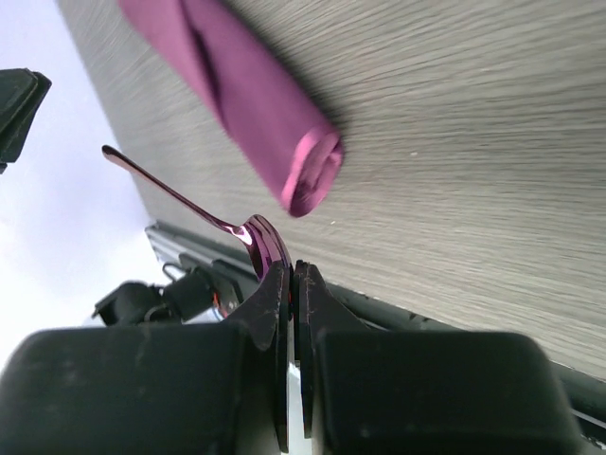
Q: what depth is the spot at (400, 32) at
Report lengths in centimetres. Leave out the unit.
A: 17.0
Q: Could you tell me how far apart the spot at (82, 166) and the spot at (37, 305) really are (centimetres)? Leave out the unit.
A: 27.5
Q: Camera-wise, the spot at (82, 166) or the spot at (316, 28), which is closer?
A: spot at (316, 28)
Q: For this image, is the camera closer to the spot at (37, 305) or not, when compared with the spot at (469, 70)?
A: no
Q: How far is the spot at (579, 157) from me, looking through this camera (centimetres)? Leave out the unit.
A: 13.7
Q: Please tell me the depth of the spot at (510, 312) as seen from the camera. Report lengths in centimetres. Leave out the unit.
A: 18.8
Q: What is the direct line distance between the spot at (510, 312) and the spot at (316, 28) (centimetres)? Leave out the unit.
A: 18.4
Q: Q: distance between the spot at (400, 32) and the spot at (579, 157) (centimetres)? Leave out the unit.
A: 9.3
